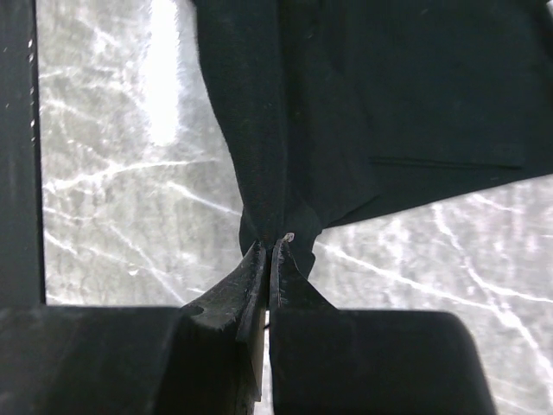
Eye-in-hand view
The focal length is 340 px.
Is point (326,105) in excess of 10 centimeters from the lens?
yes

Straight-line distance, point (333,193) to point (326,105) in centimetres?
~7.7 centimeters

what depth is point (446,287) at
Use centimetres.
32.4 centimeters.

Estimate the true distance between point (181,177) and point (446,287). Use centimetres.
Somewhere around 26.7 centimeters.

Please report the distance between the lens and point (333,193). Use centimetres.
The depth is 30.1 centimeters.

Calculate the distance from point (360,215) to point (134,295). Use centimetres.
It comes to 21.2 centimeters.

